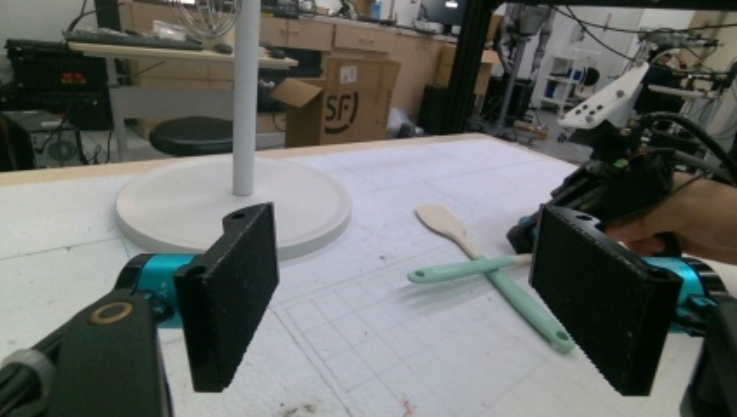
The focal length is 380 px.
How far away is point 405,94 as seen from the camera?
3.46 meters

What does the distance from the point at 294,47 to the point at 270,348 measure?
2796 millimetres

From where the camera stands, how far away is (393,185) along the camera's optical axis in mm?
463

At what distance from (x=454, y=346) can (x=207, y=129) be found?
122.1cm

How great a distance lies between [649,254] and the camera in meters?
0.33

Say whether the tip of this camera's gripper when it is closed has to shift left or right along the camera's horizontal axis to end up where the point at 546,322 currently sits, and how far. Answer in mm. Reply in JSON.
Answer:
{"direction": "right", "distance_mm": 111}

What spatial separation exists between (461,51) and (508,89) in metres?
2.43

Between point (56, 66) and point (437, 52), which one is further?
point (437, 52)

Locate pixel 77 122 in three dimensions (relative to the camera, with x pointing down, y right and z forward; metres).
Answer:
(-0.528, -1.801, 2.312)

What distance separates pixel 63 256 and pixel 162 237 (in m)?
0.06

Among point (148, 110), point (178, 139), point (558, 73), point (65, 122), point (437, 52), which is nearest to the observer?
point (178, 139)

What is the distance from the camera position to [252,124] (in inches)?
13.06

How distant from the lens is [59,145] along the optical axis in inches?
54.04

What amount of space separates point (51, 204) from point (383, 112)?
6.210 ft

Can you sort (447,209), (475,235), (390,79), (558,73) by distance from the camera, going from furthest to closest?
1. (558,73)
2. (390,79)
3. (447,209)
4. (475,235)

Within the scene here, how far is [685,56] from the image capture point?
4564 millimetres

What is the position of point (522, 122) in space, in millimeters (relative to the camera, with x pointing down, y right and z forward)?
(-915, 1645, 4033)

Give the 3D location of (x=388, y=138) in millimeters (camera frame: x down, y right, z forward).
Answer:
(-503, 142, 2725)

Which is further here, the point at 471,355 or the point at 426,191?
the point at 426,191

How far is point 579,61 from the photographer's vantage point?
4926 millimetres

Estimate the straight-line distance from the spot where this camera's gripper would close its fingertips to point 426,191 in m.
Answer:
0.35

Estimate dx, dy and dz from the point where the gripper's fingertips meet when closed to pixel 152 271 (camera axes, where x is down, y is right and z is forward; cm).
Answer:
(0.6, -5.5, -3.5)

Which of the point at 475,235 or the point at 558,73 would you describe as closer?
the point at 475,235

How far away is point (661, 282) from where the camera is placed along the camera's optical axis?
2.47 inches

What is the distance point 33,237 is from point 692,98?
214.49 inches

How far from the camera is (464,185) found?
0.50 meters

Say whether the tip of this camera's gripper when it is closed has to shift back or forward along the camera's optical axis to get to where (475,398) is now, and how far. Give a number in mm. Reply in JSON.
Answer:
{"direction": "forward", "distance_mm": 86}
